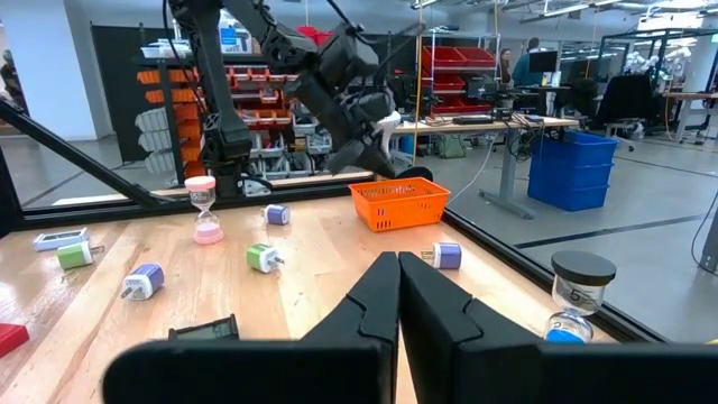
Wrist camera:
In the depth comparison of the surface at <329, 95> and the surface at <199, 281>, the closer one is the surface at <199, 281>.
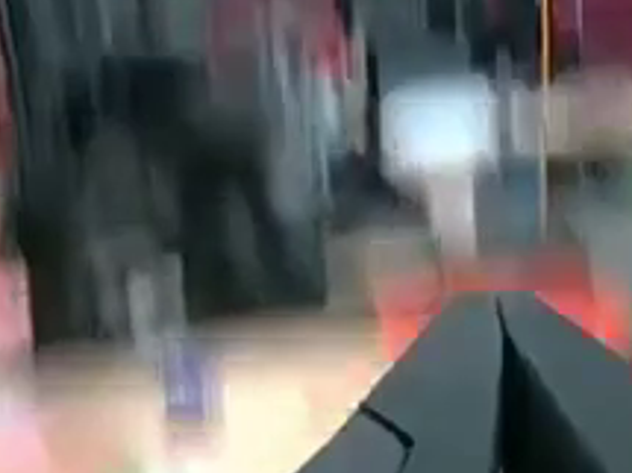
In the depth comparison of the surface at <621, 215> and the surface at <489, 439>, the closer one is the surface at <489, 439>.
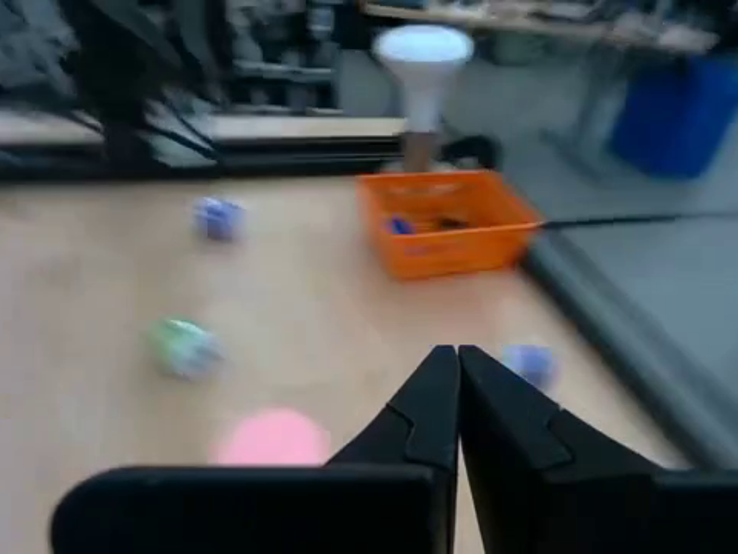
In the depth comparison of the surface at <586, 133> and the surface at <626, 385>, the closer one is the surface at <626, 385>.
